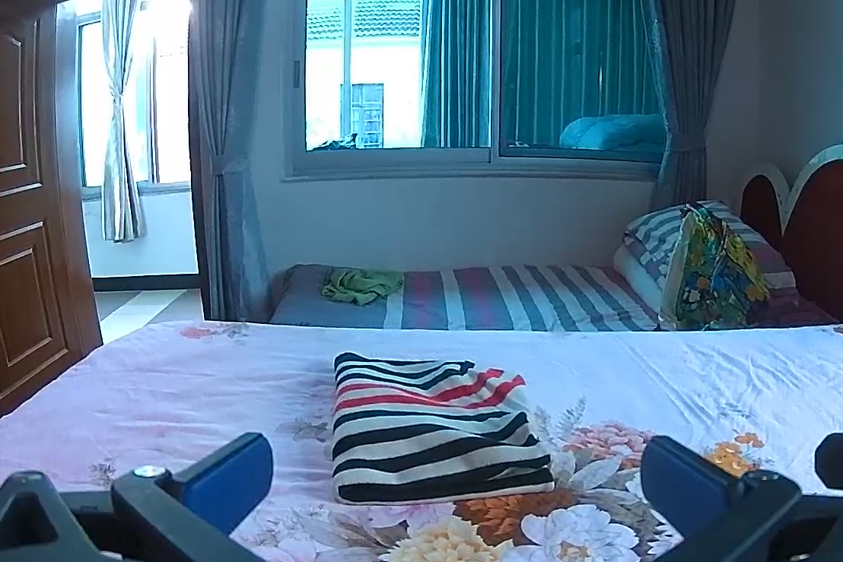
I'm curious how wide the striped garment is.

~208 millimeters.

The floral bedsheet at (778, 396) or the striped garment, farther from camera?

The floral bedsheet.

